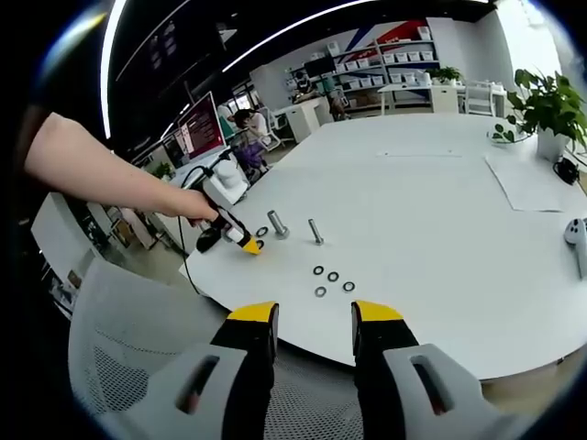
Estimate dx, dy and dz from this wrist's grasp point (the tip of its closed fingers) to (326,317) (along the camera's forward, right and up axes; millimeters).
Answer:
(122, 20, -93)

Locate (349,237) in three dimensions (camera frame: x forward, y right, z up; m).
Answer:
(0.356, 0.086, -0.042)

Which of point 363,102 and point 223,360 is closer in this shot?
point 223,360

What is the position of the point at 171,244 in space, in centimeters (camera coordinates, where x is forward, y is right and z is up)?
(200.5, -171.0, -36.3)

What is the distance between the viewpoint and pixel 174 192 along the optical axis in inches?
10.99

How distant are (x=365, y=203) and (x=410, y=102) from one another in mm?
4944

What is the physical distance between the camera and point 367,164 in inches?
21.96

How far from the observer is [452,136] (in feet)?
1.751

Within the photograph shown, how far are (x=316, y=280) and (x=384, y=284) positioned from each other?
0.367 ft

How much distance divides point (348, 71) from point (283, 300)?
508.9 centimetres

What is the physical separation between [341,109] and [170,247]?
441.3 centimetres

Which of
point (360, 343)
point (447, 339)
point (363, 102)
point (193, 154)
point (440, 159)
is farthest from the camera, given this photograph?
point (363, 102)

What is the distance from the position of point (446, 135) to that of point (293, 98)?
4984mm

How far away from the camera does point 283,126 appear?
399.5 centimetres

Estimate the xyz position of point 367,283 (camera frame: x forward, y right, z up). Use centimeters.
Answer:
(27.0, 9.6, -10.4)

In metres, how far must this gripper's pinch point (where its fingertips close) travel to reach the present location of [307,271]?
0.206

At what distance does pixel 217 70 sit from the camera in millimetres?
3564

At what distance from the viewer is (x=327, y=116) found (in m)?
4.054

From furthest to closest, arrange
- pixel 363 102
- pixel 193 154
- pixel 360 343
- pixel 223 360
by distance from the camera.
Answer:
pixel 363 102, pixel 193 154, pixel 360 343, pixel 223 360

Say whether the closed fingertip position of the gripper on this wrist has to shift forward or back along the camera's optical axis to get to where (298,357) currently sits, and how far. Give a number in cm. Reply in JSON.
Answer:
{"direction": "forward", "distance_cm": 8.3}

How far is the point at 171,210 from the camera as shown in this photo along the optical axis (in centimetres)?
27.8

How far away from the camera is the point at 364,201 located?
425mm

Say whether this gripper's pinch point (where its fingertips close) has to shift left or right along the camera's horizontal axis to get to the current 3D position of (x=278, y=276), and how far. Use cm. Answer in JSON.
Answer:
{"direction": "left", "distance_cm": 6.0}

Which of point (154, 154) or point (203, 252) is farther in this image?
point (154, 154)

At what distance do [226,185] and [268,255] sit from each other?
169mm

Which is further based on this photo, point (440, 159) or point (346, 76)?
point (346, 76)

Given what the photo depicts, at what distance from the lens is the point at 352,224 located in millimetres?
381
